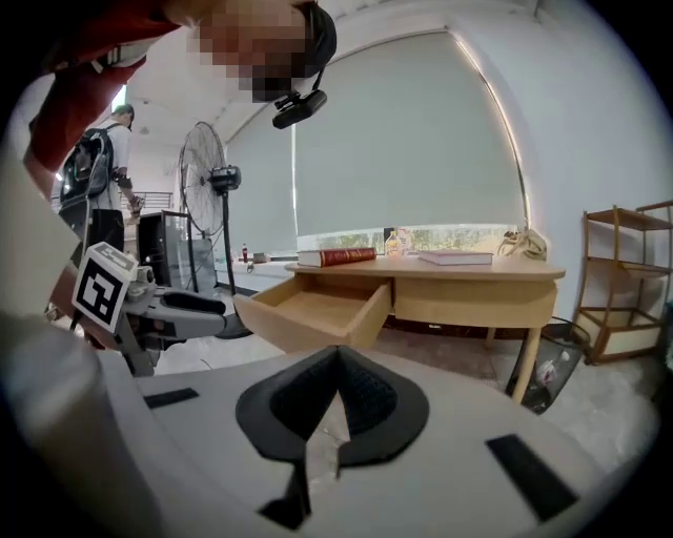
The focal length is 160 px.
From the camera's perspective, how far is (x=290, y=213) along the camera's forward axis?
1.49 m

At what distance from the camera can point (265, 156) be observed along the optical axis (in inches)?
62.34

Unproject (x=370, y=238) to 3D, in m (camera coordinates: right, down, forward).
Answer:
(0.227, -0.239, 1.160)

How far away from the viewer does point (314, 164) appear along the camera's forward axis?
4.124 feet

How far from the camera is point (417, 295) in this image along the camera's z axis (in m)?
0.37

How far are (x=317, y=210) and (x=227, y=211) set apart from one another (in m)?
0.70

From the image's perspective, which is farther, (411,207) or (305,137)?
(305,137)

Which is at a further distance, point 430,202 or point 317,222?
point 317,222

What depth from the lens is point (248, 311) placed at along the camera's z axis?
0.39 metres

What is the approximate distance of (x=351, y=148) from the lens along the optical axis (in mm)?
1074

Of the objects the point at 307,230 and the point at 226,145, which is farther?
the point at 226,145

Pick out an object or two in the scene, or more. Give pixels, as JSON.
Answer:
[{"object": "wooden shelf", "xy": [626, 272]}]

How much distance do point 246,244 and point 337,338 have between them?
2.22 meters

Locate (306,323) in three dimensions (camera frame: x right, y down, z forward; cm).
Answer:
(-5.9, 9.3, 26.8)

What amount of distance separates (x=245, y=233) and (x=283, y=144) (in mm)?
1234

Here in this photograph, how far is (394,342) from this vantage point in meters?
0.81

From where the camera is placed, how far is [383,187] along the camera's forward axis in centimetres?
102.0

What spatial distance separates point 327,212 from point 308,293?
90.2 cm
